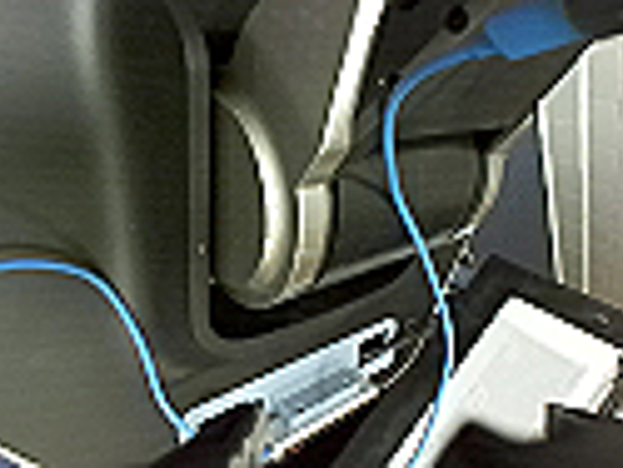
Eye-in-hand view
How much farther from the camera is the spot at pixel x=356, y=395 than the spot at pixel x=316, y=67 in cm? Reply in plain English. 19.4 cm.
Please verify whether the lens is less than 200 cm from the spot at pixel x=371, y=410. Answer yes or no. yes
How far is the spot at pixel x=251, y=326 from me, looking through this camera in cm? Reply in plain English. The camera is 29.8 cm from the spot at pixel x=251, y=326.
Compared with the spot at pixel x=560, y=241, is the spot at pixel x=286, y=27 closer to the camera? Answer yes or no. yes
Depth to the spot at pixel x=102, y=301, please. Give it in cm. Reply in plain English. Depth: 24.5 cm.
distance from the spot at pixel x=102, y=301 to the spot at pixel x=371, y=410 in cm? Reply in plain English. Roughly 80.3 cm in a straight line.
